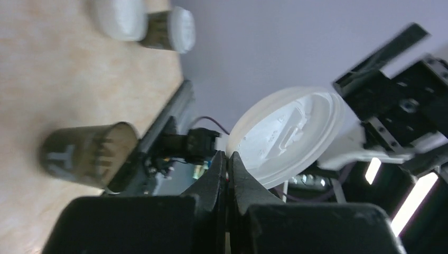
Find the true width of the cup @ x=84, y=153. Reply in plain English. Just about 67 mm.
Which is nearer to the camera, would you say: the white lid @ x=285, y=132 or the cup @ x=84, y=153? Reply in plain English. I'd say the white lid.
